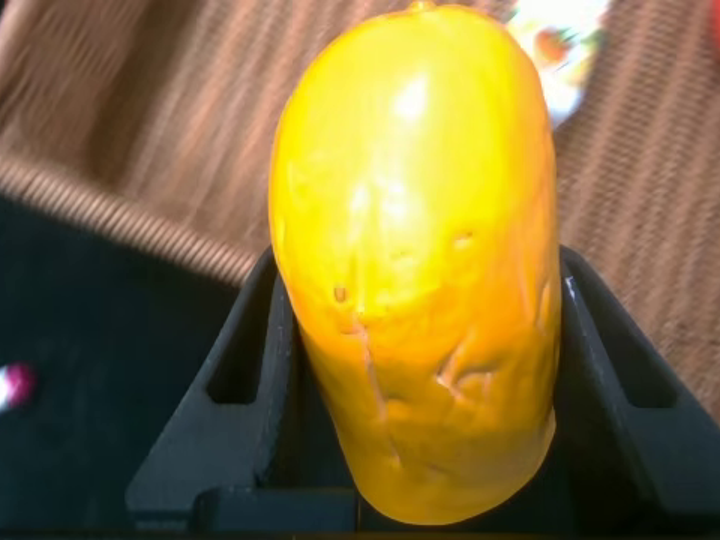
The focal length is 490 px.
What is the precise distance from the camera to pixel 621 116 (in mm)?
257

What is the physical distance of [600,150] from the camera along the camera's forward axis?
256mm

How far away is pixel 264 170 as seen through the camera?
0.822ft

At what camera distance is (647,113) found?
25.7cm

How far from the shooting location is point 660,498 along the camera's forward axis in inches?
2.78

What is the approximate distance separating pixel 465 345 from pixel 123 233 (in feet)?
0.477

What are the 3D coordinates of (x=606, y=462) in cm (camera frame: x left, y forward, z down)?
(-4.5, 8.5, 3.5)

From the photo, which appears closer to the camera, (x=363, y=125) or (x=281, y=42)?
(x=363, y=125)

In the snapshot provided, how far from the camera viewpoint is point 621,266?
0.832 ft

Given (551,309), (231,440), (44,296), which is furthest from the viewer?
(44,296)

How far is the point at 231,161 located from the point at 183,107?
0.037 metres

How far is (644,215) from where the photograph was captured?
256mm

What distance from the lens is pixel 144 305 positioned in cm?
25.0

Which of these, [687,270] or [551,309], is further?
[687,270]

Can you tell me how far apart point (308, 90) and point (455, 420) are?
74mm

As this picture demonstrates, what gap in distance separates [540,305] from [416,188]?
37 mm

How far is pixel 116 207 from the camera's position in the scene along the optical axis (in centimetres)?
18.6

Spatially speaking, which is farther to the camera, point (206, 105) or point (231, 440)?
point (206, 105)

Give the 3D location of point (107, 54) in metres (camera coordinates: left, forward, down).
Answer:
(0.119, 0.236, -0.102)

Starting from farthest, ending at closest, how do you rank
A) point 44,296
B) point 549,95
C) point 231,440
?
point 44,296, point 549,95, point 231,440

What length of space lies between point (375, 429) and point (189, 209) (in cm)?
18.0

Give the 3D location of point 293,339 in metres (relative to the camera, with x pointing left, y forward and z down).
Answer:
(0.014, 0.105, 0.015)

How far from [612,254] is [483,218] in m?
0.202
